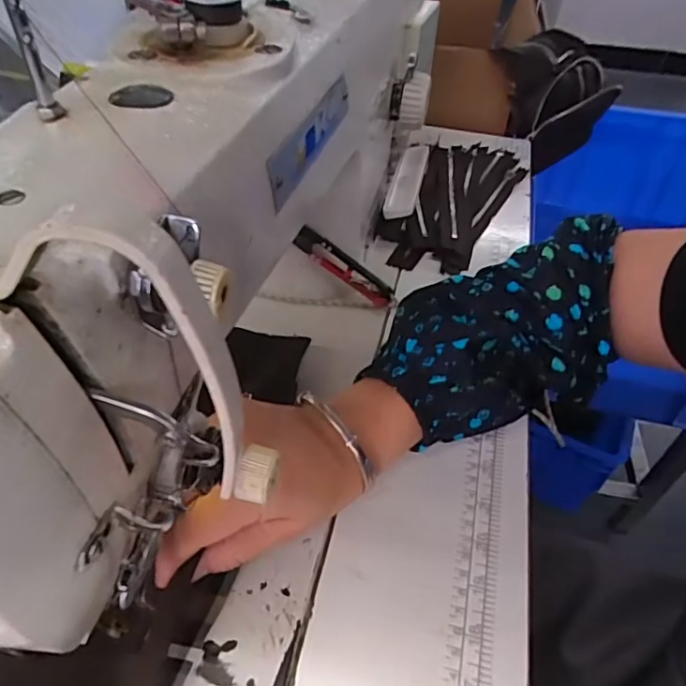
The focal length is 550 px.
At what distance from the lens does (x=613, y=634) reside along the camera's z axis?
1.409 ft

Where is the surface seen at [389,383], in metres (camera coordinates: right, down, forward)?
(0.027, 0.024, 0.326)

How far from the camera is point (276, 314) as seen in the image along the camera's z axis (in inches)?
17.42

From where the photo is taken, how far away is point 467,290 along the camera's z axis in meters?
0.362

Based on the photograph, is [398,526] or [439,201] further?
[439,201]

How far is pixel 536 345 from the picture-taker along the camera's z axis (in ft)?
1.134

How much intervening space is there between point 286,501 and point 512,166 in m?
0.474

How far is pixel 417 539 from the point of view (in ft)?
1.051

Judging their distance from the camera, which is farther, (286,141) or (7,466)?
(286,141)

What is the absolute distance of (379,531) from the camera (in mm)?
322

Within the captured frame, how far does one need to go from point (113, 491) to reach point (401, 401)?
191mm

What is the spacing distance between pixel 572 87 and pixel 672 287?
1.400 feet

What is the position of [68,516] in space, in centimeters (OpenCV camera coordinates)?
(-7.0, 4.4, 14.2)

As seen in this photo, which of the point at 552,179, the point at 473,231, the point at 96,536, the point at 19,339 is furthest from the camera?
the point at 552,179

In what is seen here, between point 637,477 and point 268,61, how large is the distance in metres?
1.051

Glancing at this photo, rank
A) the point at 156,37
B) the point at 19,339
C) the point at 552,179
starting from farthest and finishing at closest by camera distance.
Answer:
the point at 552,179, the point at 156,37, the point at 19,339

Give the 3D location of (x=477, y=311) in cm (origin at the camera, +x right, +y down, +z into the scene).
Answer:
(8.4, -2.0, 34.8)

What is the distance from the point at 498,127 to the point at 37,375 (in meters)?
0.681

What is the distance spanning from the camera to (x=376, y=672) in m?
0.275

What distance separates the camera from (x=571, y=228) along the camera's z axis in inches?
15.16

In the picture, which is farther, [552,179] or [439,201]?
[552,179]

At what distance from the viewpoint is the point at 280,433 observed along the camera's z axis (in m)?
0.281

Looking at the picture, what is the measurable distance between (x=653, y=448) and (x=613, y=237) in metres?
0.743
